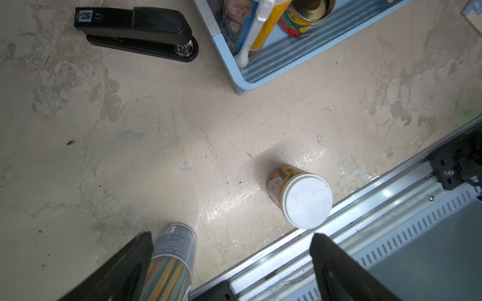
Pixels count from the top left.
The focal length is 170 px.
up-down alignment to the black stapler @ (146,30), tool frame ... 11 centimetres up
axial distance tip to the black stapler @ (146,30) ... 17 centimetres
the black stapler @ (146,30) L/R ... left
